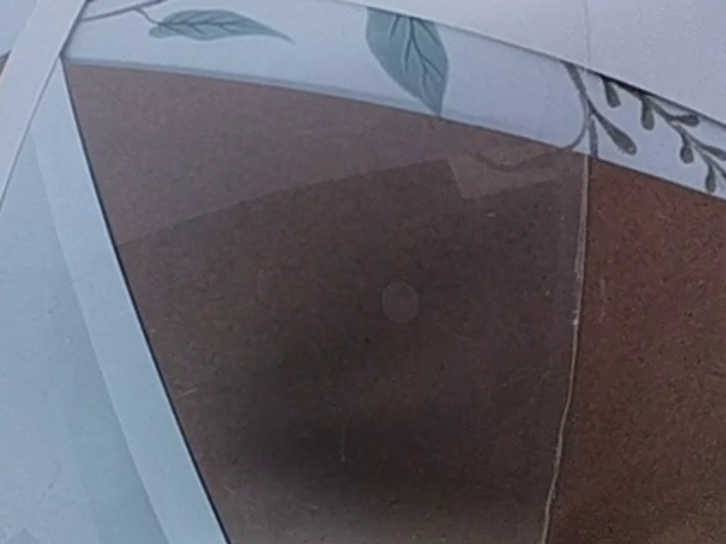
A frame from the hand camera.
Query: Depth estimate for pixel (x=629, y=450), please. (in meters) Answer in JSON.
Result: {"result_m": 0.09}
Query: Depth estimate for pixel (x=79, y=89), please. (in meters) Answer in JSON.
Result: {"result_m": 0.14}
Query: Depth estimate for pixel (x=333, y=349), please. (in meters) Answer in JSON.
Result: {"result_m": 0.11}
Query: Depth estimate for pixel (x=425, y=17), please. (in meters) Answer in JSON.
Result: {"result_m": 0.11}
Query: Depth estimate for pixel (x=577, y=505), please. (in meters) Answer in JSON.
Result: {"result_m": 0.10}
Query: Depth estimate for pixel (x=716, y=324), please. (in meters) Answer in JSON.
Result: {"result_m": 0.09}
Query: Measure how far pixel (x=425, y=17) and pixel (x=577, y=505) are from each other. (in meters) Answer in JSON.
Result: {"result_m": 0.10}
